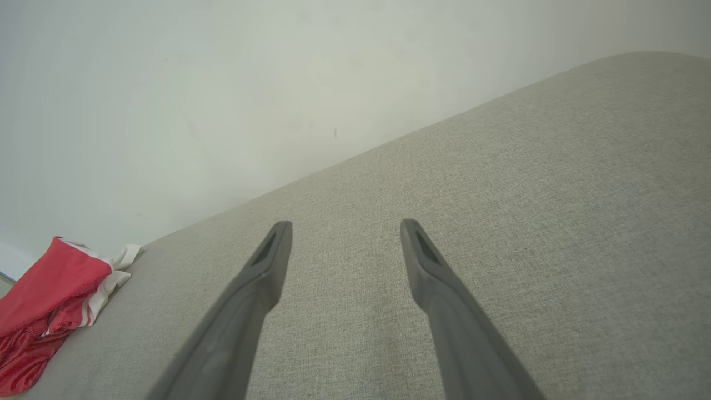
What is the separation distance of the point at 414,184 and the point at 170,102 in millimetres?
551

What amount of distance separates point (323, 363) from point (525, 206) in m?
0.19

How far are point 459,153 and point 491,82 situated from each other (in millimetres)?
307

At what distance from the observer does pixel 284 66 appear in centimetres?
49.6

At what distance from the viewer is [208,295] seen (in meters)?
0.30

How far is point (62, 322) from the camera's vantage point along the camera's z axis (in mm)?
354

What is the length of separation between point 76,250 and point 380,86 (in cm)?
60.3

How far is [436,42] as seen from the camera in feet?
1.52

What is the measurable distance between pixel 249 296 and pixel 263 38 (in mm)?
541

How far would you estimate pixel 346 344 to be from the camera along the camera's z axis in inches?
7.45

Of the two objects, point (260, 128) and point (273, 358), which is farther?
point (260, 128)

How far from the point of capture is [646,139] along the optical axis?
205 millimetres

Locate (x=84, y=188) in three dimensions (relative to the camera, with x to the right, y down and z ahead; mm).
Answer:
(-717, -86, 679)

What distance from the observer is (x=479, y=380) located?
57mm

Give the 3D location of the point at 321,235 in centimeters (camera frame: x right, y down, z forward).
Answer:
(-3.7, 1.5, 28.6)

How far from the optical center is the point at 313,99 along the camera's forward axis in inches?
20.88

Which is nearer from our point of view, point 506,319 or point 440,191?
point 506,319

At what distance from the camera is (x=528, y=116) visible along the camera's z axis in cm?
29.7

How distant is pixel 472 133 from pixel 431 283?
292 mm

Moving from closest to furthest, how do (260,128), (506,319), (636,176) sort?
1. (506,319)
2. (636,176)
3. (260,128)

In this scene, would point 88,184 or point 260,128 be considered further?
point 88,184

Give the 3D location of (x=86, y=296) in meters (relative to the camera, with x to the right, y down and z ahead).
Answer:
(-0.412, 0.114, 0.393)

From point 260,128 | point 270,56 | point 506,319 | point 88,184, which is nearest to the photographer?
point 506,319
